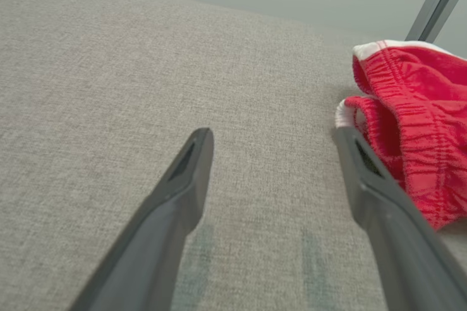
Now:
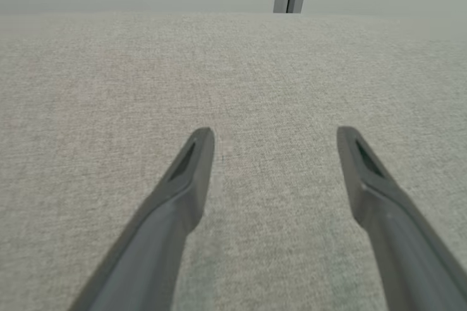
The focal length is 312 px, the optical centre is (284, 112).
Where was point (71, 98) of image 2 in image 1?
[305, 96]
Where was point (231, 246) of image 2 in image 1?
[453, 252]
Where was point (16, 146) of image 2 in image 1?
[279, 125]
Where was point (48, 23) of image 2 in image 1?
[264, 25]
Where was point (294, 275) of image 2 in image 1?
out of view
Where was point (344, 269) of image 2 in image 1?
out of view
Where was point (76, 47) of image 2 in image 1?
[294, 52]
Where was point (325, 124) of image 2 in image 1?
out of view
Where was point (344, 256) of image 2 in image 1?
out of view
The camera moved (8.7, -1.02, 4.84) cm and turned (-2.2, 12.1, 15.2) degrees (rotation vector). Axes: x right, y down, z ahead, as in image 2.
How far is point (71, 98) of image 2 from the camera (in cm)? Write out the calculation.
Same point in image 1: (305, 96)
Lens distortion: small
Without the rotation = (305, 96) rotated by (2.2, -12.1, -15.2) degrees = (233, 88)
Disparity in x = 233 - 71 = 162 px
Pixels from centre = 233 - 284 = -51 px
Depth = (focal length * move right - pixels from centre * move ahead) / disparity = (312 * 8.7 - (-51) * 4.84) / 162 = (2714.4 - (-246.84)) / 162 = 2961.24 / 162 = 18.3 cm
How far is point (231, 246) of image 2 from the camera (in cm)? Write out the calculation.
Same point in image 1: (453, 252)
Lens distortion: small
Without the rotation = (453, 252) rotated by (2.2, -12.1, -15.2) degrees = (400, 190)
Disparity in x = 400 - 231 = 169 px
Pixels from centre = 400 - 284 = 116 px
Depth = (focal length * move right - pixels from centre * move ahead) / disparity = (312 * 8.7 - 116 * 4.84) / 169 = (2714.4 - 561.44) / 169 = 2152.96 / 169 = 12.7 cm
